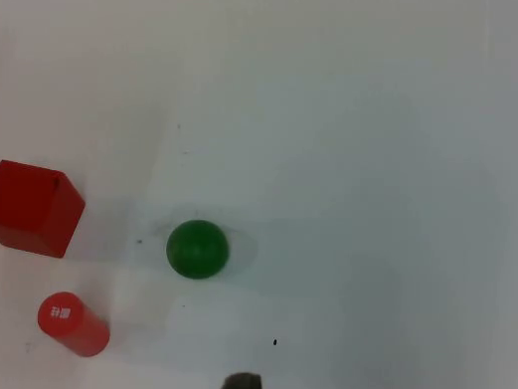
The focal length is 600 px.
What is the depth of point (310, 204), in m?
0.476
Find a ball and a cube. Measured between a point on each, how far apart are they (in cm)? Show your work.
Ball: pixel (199, 249), depth: about 42.0 cm
Cube: pixel (31, 207), depth: about 42.2 cm
Offset across the image: about 11.9 cm
Depth offset = 42.2 - 42.0 = 0.2 cm
Straight-line distance = sqrt(offset across the image^2 + depth offset^2) = sqrt(11.9^2 + 0.2^2) = 11.9 cm
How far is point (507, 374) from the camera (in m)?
0.419
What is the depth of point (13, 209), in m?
0.421
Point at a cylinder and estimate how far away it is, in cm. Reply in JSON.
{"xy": [73, 323], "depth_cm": 37.7}
